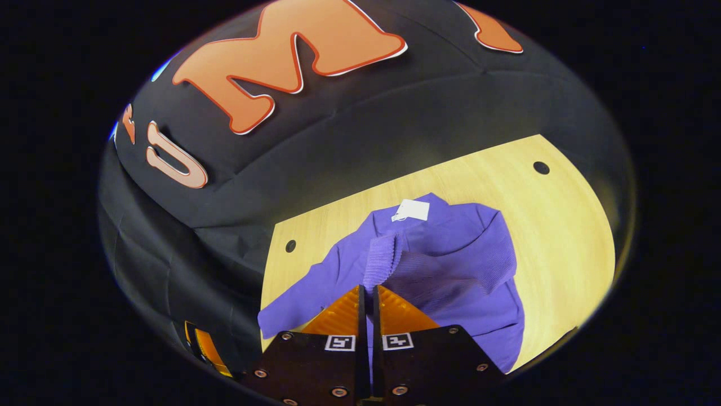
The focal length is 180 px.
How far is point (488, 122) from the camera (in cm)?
31.7
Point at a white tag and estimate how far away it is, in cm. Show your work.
Location: (412, 210)
Edge pixels: (397, 210), (429, 209)
Span in the image = sqrt((429 - 397)**2 + (210 - 209)**2) = 32 px
Physical span ~ 8.1 cm
Depth = focal length * physical span / span in the image = 180 * 8.1 / 32 = 45.6 cm
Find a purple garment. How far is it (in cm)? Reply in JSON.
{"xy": [462, 294], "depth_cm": 24.2}
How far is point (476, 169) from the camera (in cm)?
43.9
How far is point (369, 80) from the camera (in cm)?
22.3
